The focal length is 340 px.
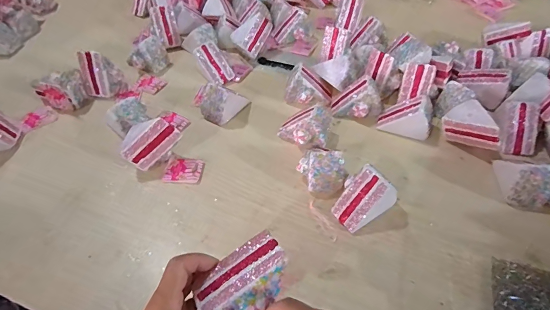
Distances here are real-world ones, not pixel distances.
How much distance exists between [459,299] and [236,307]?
299mm

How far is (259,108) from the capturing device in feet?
2.264

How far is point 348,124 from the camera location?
639 mm

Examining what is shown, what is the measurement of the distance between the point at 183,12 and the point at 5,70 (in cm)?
41.7

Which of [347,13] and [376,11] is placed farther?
[376,11]

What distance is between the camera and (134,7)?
37.06 inches

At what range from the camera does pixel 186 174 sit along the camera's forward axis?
57.4cm

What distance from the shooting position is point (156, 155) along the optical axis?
22.26 inches

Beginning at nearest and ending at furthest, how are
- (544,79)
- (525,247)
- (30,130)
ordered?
1. (525,247)
2. (544,79)
3. (30,130)

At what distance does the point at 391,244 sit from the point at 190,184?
326 mm

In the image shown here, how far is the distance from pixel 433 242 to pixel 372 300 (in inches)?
5.00

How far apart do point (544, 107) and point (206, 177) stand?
0.594 metres

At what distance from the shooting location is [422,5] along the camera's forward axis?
1.007 meters

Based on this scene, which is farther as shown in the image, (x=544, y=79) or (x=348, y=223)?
(x=544, y=79)

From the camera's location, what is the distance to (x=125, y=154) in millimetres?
553

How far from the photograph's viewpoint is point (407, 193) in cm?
53.1

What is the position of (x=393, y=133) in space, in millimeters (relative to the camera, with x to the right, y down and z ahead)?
(216, -40, 610)

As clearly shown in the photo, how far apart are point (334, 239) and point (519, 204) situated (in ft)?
0.952

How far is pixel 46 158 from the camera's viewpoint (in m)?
0.609

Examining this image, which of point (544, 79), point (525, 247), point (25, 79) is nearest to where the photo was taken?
point (525, 247)

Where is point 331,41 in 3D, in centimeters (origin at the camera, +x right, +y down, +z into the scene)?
(12.0, -24.0, 71.8)

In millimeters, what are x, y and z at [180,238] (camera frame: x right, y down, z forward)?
(-138, 122, 503)

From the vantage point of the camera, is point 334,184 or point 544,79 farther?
point 544,79
